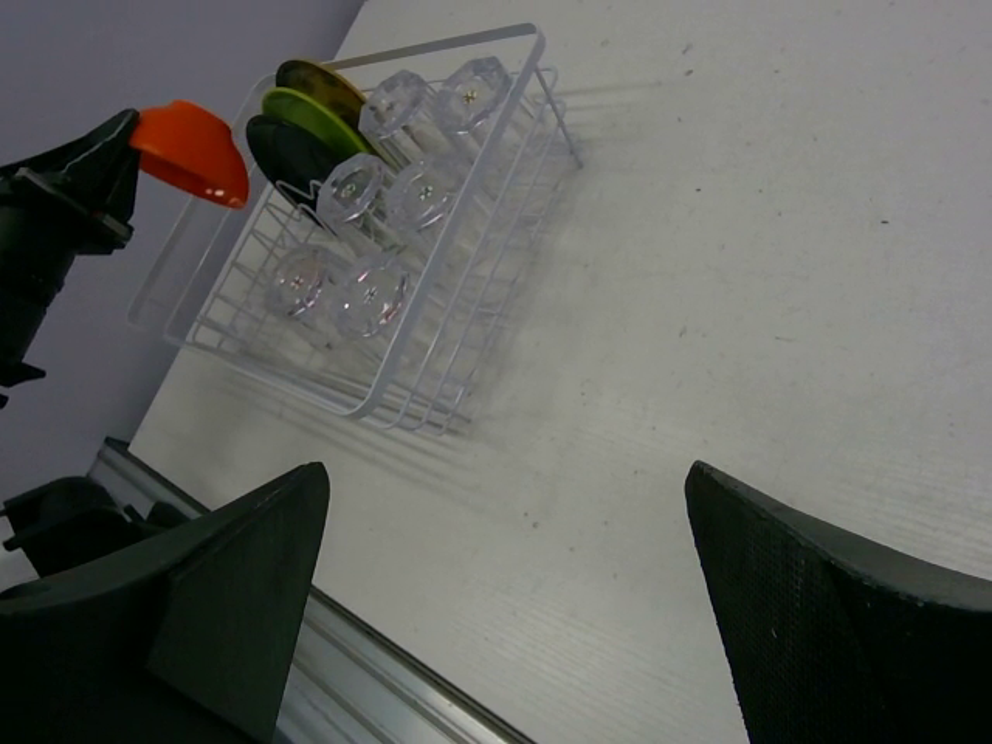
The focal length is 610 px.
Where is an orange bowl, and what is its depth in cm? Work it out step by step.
Pixel: (188, 148)
Edges: (179, 188), (213, 115)
Size in the image = √((213 - 179)² + (188 - 115)²) = 81 px
Physical size ≈ 6.4 cm
Distance = focal length × physical size / size in the image = 610 × 6.4 / 81 = 48.2 cm
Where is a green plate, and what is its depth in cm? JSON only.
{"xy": [287, 104], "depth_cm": 53.3}
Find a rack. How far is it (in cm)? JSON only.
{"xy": [214, 293], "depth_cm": 78.9}
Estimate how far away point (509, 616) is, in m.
0.394
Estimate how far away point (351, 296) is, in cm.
42.7
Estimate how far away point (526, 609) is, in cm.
38.9
